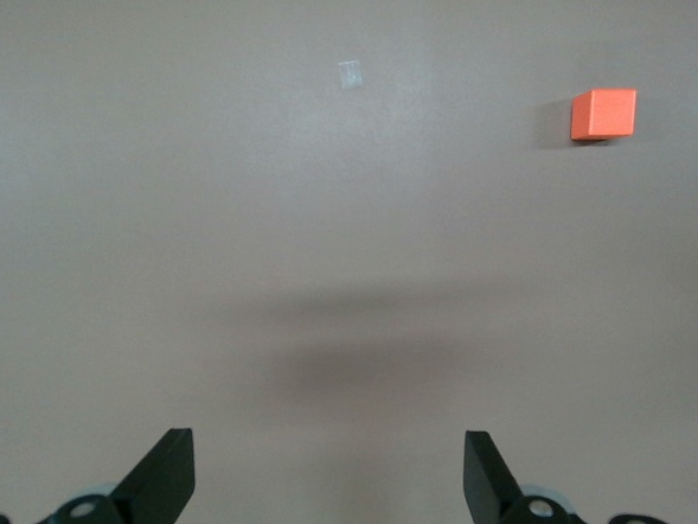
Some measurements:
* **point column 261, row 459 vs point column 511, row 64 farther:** point column 261, row 459
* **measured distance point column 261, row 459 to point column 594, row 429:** 45 centimeters
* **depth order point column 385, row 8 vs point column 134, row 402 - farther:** point column 134, row 402
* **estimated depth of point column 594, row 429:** 60 centimeters
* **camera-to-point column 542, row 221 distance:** 56 centimeters
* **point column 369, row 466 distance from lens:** 62 centimeters
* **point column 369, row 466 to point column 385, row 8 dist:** 58 centimeters
